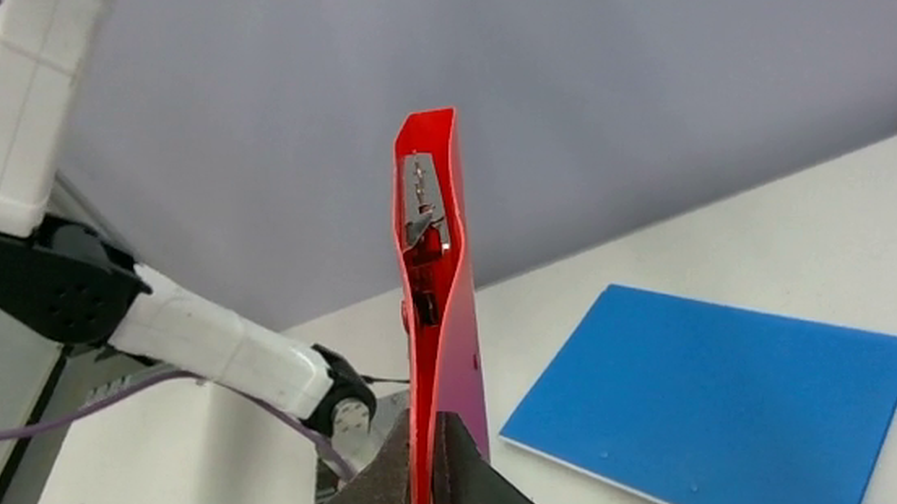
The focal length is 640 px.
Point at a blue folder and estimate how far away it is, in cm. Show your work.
Pixel: (715, 410)
Edge pixels: (541, 378), (883, 441)
Span in the image = sqrt((883 - 541)**2 + (441 - 378)**2) = 348 px
Physical span ~ 31.3 cm
Depth = focal length * physical span / span in the image = 640 * 31.3 / 348 = 57.6 cm
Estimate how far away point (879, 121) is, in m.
0.778
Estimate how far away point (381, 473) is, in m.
0.101
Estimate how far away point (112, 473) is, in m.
0.903
